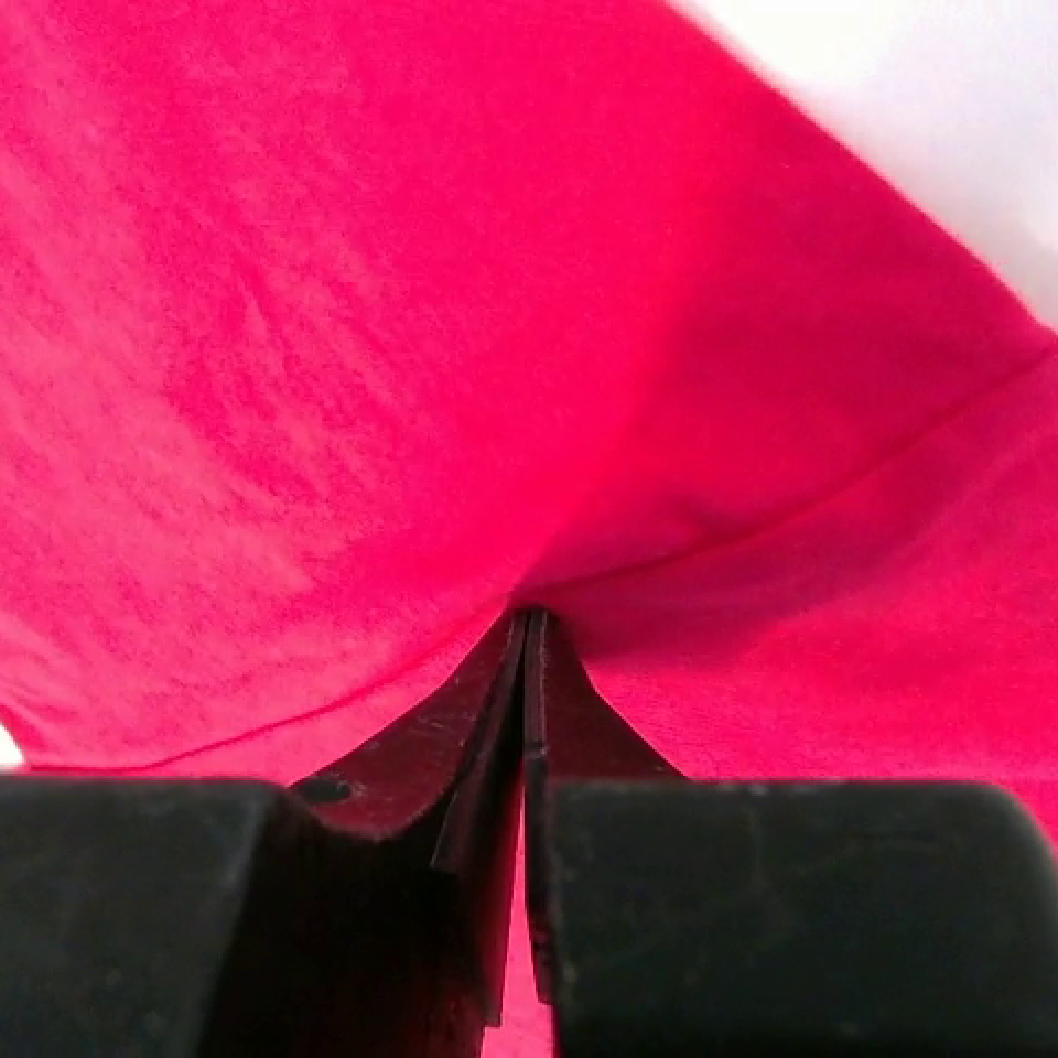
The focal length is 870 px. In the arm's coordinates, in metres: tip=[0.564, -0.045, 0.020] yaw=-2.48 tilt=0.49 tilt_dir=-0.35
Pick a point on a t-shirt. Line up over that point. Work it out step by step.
T-shirt: at (391, 331)
Spot straight below the gripper: (531, 628)
Gap right in the picture ~ -0.020 m
Gap up in the picture ~ 0.050 m
Picture right, in the arm's axes = (cos(yaw), sin(yaw)) = (cos(-2.48), sin(-2.48)) = (-0.789, -0.614)
Picture up, in the arm's axes = (-sin(yaw), cos(yaw)) = (0.614, -0.789)
Move = gap right * picture right + gap up * picture up = -0.020 * (-0.789, -0.614) + 0.050 * (0.614, -0.789) = (0.046, -0.027) m
New position = tip + move = (0.564, -0.045) + (0.046, -0.027) = (0.610, -0.072) m
Length of the move = sqrt(0.046**2 + (-0.027)**2) = 0.053 m
Lined up before the move (within 0.02 m)? 0.053 >= 0.02, so no
